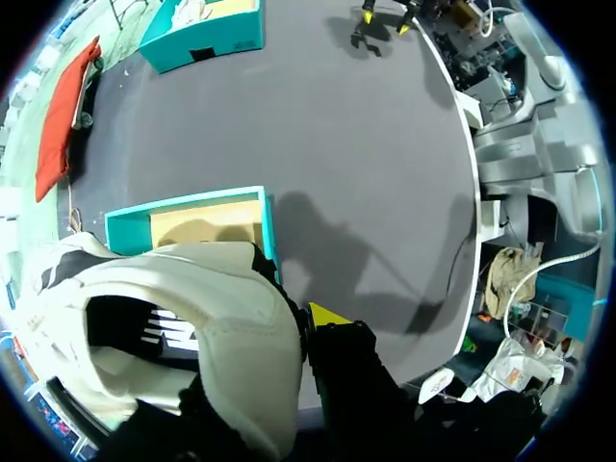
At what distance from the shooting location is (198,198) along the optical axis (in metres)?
0.252

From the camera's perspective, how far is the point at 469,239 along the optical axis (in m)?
0.468

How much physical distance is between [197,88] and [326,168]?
37.2cm

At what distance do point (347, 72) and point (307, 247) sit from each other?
1.453 ft

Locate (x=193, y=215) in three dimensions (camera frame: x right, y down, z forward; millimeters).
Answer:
(-221, -32, 378)

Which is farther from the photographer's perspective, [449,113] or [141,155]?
[449,113]

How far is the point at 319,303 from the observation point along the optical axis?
0.428m

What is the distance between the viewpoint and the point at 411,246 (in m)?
0.442

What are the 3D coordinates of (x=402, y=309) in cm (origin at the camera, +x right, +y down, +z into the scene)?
(26.4, 20.6, 45.6)

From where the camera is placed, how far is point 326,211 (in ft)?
1.352

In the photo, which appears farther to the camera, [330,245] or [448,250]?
[448,250]

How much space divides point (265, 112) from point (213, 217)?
0.247 meters

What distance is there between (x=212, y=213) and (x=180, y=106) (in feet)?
0.921

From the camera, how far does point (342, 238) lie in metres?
0.421

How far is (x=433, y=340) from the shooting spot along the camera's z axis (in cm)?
48.6

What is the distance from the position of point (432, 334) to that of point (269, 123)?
0.739 metres

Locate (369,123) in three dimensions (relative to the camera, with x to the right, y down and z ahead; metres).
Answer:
(0.156, -0.246, 0.405)

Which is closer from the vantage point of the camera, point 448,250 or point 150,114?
point 150,114

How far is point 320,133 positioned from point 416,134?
0.259 meters

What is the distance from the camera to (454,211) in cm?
45.2

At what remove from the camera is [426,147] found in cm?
42.6
